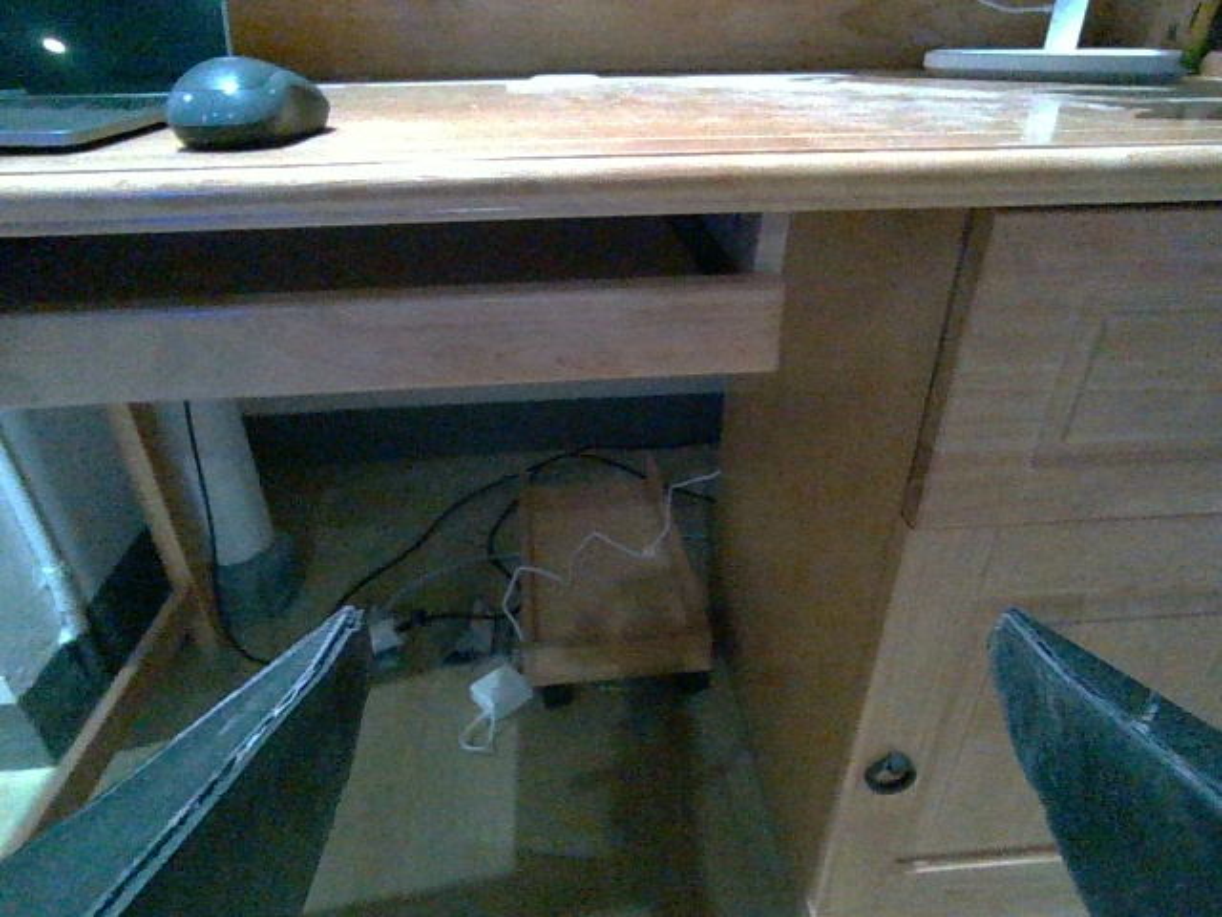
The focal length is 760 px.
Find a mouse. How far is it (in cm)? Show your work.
Location: (231, 104)
Edges: (167, 103), (327, 103)
Span in the image = 327 - 167 = 160 px
True span ≈ 7.6 cm
Depth = focal length · true span / span in the image = 760 · 7.6 / 160 = 36.1 cm
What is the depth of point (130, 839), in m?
0.062
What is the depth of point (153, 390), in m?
0.348
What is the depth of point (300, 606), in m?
1.169
